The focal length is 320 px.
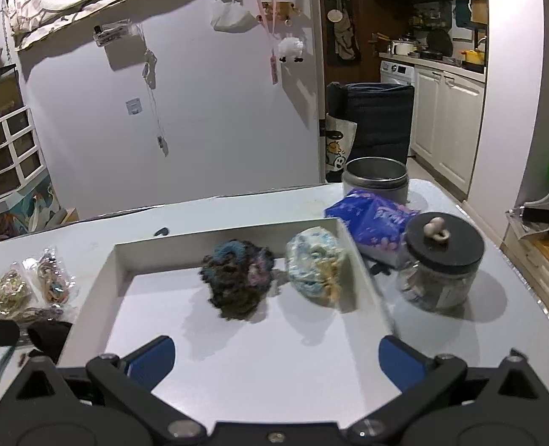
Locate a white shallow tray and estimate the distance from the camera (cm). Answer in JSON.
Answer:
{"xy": [99, 280], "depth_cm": 35.7}

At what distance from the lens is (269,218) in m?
0.522

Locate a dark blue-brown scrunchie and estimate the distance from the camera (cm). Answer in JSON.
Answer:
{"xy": [239, 278], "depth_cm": 33.5}

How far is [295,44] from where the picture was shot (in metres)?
0.932

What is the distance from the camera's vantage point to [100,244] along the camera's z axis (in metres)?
0.511

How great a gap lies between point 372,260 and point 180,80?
37.32 inches

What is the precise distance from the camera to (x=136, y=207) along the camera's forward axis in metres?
1.249

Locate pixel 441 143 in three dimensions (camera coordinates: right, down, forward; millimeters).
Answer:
(1213, -614, 2034)

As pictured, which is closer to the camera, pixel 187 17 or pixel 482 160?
pixel 187 17

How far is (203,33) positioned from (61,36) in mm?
561

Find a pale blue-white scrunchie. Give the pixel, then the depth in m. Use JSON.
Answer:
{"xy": [317, 265], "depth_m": 0.338}

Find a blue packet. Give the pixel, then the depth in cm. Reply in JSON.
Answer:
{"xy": [374, 218], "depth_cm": 39.8}

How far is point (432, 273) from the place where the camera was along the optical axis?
301 mm

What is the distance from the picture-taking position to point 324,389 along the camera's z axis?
25.9 centimetres

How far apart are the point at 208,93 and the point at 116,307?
2.930 ft

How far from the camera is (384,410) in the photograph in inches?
2.22

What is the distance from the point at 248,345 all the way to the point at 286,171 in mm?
994

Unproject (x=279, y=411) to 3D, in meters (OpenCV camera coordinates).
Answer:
(0.004, 0.167, 0.244)

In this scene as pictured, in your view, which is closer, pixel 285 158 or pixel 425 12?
pixel 285 158

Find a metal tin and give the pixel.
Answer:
(376, 178)

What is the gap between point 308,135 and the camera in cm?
117.6

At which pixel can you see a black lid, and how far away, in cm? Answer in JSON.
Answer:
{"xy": [440, 263], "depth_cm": 28.8}
